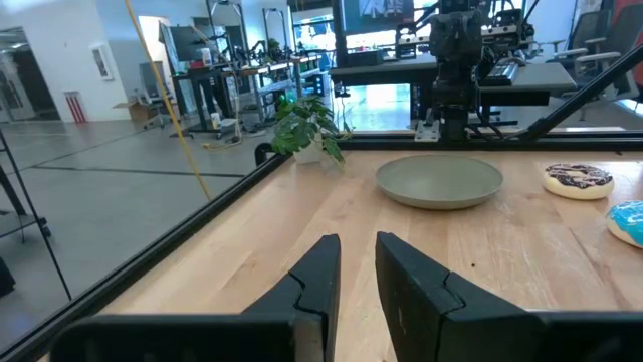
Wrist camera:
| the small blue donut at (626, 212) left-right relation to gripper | right |
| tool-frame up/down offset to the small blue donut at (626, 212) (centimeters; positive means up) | -10 |
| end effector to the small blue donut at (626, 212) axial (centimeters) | 23 |
